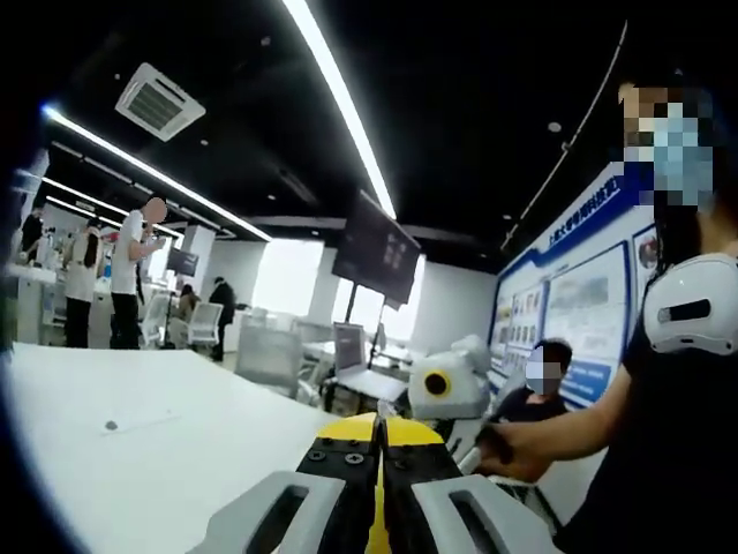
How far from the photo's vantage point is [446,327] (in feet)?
14.880

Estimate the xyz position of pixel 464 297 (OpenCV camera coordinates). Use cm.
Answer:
(160.3, -10.5, 459.8)

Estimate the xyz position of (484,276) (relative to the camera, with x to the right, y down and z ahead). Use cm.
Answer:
(206.6, -52.6, 459.8)

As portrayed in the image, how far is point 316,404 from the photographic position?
1268 mm

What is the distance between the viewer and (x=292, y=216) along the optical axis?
4176 mm

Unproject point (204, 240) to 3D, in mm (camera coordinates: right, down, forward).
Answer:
(-4325, -1512, 4668)

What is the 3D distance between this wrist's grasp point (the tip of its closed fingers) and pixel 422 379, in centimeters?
10.9

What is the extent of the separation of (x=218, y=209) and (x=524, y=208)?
4914 millimetres

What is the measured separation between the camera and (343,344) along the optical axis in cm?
101.0

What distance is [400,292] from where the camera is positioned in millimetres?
1233

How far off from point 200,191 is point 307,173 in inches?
87.20

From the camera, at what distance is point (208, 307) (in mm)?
2419

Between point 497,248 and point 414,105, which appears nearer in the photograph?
point 414,105

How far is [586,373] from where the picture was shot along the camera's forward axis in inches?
46.35

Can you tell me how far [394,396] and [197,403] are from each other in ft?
2.384

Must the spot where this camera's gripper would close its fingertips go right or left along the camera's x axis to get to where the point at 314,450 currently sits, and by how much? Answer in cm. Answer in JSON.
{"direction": "left", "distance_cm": 2.1}

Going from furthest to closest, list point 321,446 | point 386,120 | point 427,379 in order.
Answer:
1. point 386,120
2. point 427,379
3. point 321,446

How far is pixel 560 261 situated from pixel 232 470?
107.56 inches

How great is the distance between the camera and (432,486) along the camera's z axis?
0.051 metres

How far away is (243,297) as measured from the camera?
5.088 m

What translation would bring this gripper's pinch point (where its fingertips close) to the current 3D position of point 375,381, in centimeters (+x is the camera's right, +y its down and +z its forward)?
(-2.8, 30.5, 94.2)

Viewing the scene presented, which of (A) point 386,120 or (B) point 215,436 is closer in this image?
(B) point 215,436

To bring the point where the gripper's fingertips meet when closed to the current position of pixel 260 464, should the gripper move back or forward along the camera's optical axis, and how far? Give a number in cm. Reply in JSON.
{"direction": "forward", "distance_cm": 28.7}

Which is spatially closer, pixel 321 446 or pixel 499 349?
pixel 321 446

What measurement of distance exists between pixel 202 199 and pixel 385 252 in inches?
155.83

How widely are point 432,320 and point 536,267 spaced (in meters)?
2.378

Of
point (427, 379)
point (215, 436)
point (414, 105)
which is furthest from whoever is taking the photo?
point (414, 105)
